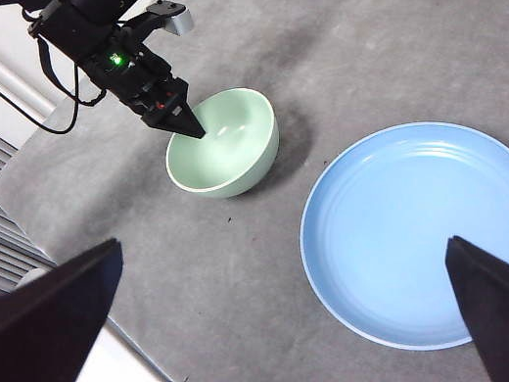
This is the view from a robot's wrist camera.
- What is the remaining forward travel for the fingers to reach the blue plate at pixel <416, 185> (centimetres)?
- 25.8 cm
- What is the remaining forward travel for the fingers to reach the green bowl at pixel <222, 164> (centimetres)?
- 36.8 cm
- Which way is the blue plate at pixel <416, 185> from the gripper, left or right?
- Right
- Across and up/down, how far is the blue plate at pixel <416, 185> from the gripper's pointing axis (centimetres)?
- Right by 12.0 cm, then down by 10.7 cm
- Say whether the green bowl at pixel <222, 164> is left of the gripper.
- Yes
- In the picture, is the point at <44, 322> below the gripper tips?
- Yes
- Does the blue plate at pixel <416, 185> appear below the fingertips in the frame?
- No
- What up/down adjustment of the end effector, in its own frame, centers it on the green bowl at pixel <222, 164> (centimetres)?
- Down by 13.4 cm
